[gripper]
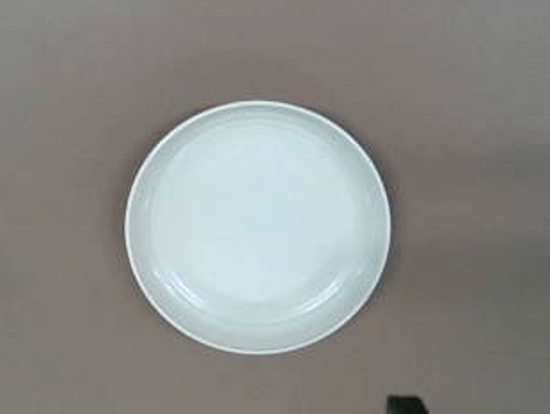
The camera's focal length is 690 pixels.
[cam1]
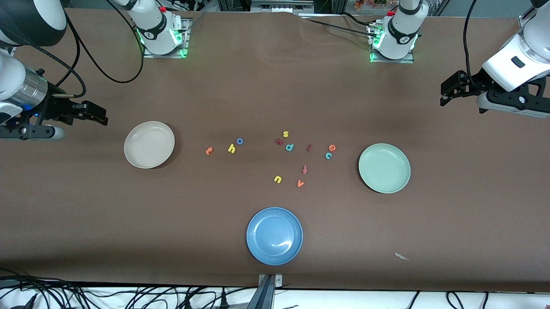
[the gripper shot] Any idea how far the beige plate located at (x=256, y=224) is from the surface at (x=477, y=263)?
177 mm
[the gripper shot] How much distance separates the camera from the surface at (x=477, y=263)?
553 mm
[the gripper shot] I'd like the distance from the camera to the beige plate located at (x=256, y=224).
536 mm
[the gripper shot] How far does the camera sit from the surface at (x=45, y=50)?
499 mm
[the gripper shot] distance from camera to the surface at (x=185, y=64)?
505 mm
